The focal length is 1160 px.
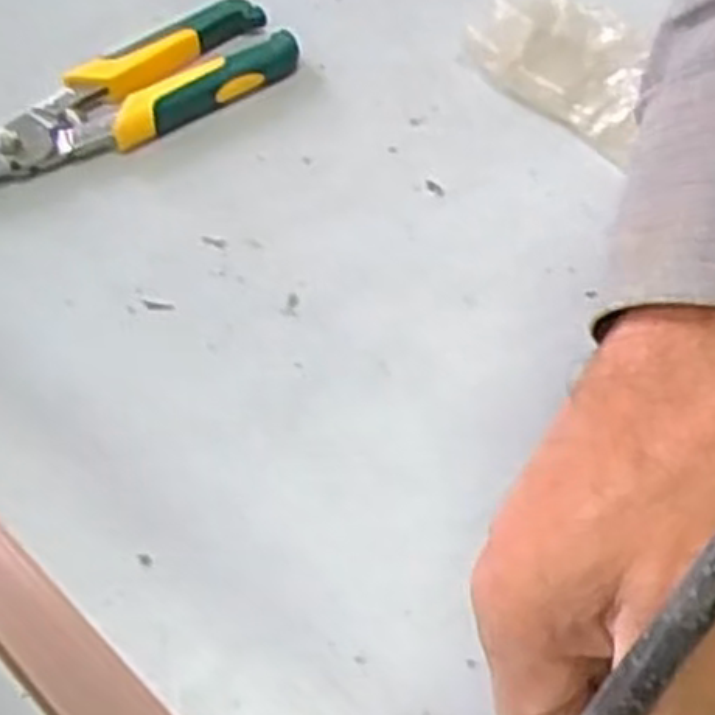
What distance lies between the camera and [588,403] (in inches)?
10.04

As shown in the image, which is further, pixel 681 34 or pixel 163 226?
pixel 163 226

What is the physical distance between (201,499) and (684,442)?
290 mm

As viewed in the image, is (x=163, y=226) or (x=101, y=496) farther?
(x=163, y=226)

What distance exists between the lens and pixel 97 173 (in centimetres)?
58.6

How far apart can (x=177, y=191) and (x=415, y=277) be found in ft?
0.418

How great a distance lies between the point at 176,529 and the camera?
48.0 centimetres

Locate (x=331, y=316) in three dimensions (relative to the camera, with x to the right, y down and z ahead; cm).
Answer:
(-1.2, -1.9, 54.3)

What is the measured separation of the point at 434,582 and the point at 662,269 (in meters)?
0.243

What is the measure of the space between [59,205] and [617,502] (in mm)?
400

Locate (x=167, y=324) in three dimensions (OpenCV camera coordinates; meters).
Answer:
(-0.087, -0.015, 0.538)

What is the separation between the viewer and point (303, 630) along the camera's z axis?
1.497ft

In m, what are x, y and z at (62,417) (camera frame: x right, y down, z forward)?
(-0.126, 0.025, 0.506)

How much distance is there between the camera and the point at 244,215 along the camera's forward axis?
1.881 feet

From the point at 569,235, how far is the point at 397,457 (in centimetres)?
15.0

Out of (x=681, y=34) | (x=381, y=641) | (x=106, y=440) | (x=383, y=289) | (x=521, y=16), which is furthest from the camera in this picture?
(x=521, y=16)

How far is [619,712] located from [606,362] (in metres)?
0.075

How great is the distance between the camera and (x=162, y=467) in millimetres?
494

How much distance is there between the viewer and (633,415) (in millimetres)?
243

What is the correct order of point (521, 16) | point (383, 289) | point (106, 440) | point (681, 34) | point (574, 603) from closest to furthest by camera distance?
1. point (574, 603)
2. point (681, 34)
3. point (106, 440)
4. point (383, 289)
5. point (521, 16)

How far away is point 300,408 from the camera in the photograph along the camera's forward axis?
1.695ft

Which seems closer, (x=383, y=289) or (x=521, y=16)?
(x=383, y=289)

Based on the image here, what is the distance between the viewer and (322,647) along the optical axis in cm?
45.2
